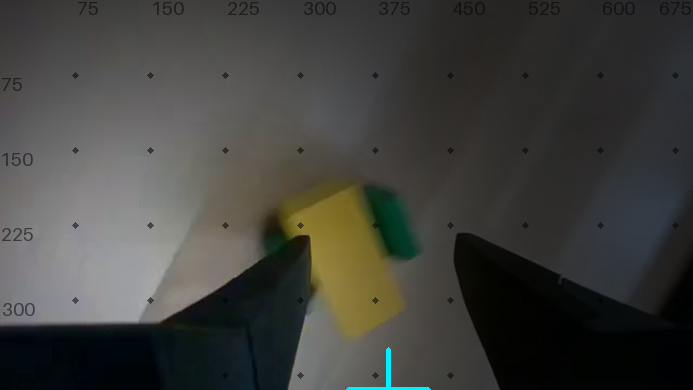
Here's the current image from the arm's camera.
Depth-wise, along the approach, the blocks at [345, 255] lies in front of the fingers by 2.6 centimeters.
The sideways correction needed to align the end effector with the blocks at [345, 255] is 1.0 centimeters left.
